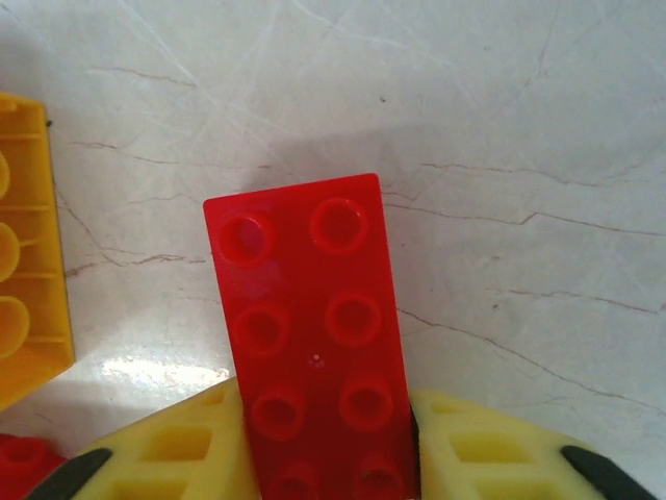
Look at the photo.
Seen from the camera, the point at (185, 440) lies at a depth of three inches.
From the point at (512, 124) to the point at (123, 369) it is four inches.
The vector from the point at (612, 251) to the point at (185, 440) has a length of four inches.
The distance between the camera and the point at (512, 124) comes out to three inches.
